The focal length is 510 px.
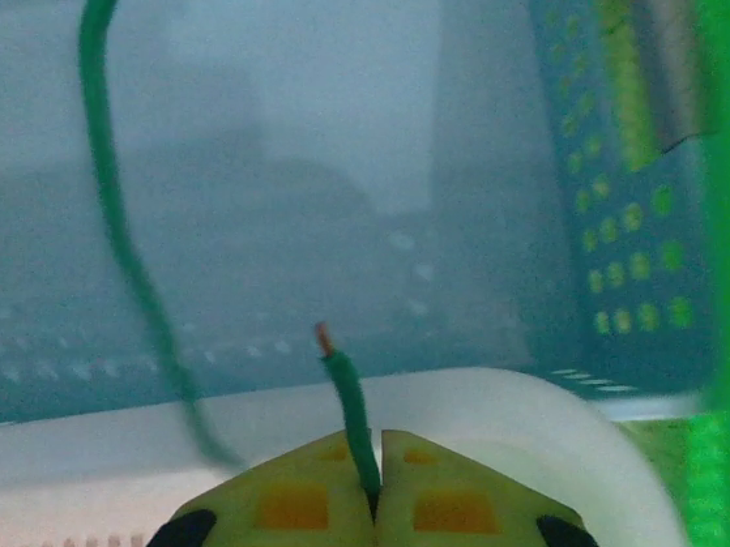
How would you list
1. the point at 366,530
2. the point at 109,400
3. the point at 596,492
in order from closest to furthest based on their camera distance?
1. the point at 366,530
2. the point at 596,492
3. the point at 109,400

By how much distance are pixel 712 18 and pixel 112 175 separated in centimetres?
22.5

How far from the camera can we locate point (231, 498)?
6.8cm

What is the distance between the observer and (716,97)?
0.112 metres

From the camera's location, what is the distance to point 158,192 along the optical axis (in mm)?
225

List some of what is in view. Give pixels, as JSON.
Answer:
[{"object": "green cable", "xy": [349, 405]}]

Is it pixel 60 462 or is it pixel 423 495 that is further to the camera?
pixel 60 462

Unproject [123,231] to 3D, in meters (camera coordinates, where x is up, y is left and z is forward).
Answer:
(0.018, 0.107, 0.225)

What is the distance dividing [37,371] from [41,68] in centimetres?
14.1

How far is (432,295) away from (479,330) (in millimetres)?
23

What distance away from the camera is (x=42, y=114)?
0.236 metres

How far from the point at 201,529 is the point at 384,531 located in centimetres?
2.2

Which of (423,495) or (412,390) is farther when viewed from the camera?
(412,390)

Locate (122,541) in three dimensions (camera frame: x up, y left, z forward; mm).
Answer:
(-107, 97, 201)

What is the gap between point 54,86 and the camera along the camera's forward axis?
0.237 meters

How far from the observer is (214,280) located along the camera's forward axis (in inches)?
8.54

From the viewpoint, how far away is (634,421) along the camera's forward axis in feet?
0.387

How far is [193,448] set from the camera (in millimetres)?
101
